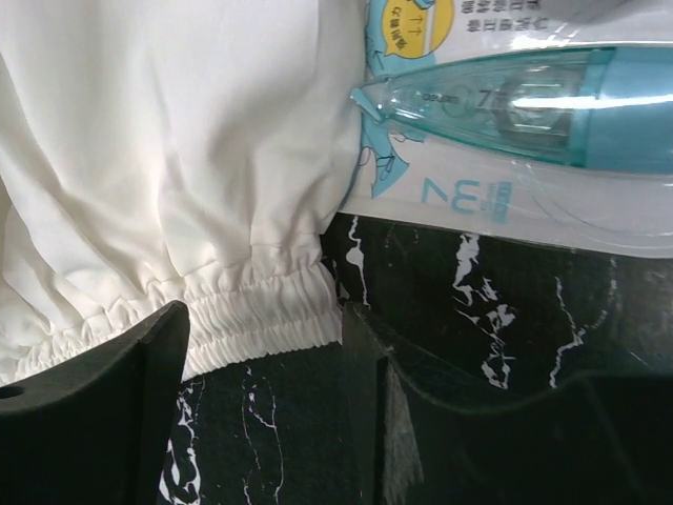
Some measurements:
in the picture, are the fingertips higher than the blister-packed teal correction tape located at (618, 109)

no

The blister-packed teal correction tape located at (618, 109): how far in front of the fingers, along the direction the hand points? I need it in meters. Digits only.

0.009

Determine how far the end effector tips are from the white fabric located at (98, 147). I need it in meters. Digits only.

0.081

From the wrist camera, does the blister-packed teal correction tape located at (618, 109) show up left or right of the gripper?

right

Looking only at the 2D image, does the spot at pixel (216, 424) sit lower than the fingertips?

yes

